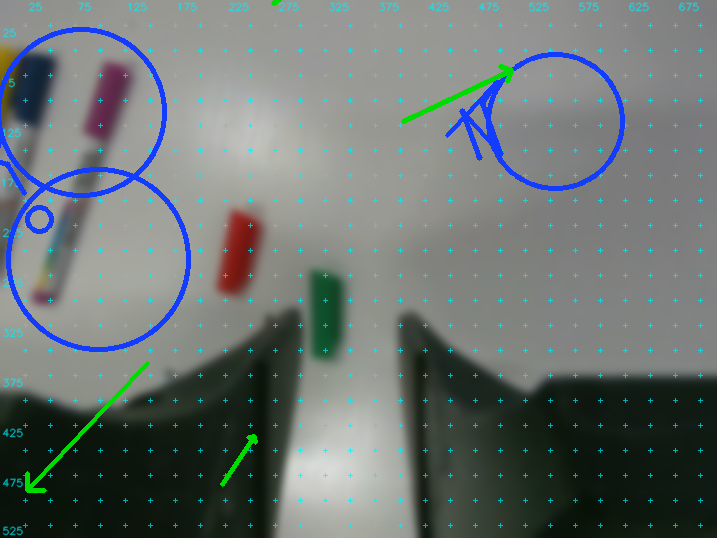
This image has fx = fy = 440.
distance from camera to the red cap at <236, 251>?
About 218 mm

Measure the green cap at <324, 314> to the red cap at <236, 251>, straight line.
About 55 mm

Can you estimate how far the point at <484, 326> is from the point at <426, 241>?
About 46 mm

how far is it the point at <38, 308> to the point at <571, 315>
About 288 mm

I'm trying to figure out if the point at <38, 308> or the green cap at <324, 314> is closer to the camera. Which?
The green cap at <324, 314>

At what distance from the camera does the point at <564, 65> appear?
About 191 mm

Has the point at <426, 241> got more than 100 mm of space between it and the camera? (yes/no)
Yes

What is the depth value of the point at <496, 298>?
About 196 mm

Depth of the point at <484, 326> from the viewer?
About 197 mm

